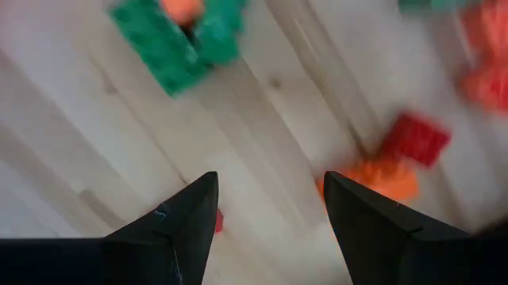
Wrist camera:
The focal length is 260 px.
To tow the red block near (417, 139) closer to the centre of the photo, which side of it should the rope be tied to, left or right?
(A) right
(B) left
(B) left
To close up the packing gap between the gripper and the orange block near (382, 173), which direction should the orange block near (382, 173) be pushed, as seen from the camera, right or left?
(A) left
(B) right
(A) left
